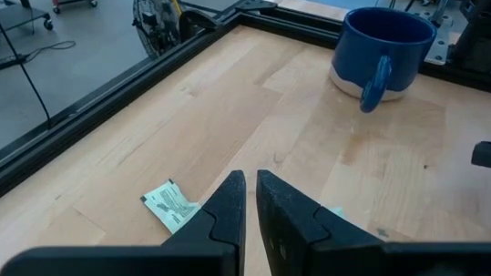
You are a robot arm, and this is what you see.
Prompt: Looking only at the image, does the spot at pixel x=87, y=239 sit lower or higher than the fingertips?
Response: lower

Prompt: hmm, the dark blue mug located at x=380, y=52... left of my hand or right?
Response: right

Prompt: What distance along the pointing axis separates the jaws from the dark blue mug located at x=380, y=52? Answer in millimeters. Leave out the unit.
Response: 241

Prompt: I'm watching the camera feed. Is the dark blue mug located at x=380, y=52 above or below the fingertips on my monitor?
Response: above

